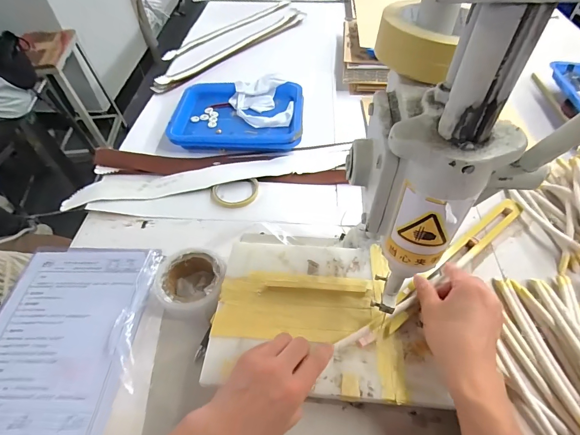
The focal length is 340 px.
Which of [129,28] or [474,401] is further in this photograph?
[129,28]

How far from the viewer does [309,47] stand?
99.1 cm

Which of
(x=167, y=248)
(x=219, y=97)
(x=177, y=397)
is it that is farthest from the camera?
(x=219, y=97)

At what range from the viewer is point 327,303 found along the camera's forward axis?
0.437 metres

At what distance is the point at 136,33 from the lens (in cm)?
193.0

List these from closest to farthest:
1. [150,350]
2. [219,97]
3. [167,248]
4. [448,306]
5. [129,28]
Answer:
[448,306], [150,350], [167,248], [219,97], [129,28]

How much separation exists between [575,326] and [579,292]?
0.231 ft

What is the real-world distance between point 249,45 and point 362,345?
3.027 feet

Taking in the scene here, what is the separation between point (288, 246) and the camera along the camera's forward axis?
1.622ft

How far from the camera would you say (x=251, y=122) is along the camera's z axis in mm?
736

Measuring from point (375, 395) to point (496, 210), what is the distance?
0.339 meters

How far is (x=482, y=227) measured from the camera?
0.505m

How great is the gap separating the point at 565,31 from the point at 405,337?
3.782 ft

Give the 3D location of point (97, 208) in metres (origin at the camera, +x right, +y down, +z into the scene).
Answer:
(-0.350, -0.016, 0.614)

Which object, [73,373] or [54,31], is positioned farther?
[54,31]

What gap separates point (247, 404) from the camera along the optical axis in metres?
0.304

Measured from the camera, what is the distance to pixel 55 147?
1.314 m

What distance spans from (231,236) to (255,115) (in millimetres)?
304

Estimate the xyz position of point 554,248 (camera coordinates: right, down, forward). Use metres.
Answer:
(0.371, 0.044, 0.474)

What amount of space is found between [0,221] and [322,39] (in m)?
1.246

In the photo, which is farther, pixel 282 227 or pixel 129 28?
pixel 129 28

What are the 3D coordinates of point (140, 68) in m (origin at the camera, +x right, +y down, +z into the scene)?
(-0.886, -0.882, 2.011)

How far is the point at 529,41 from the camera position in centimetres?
16.7
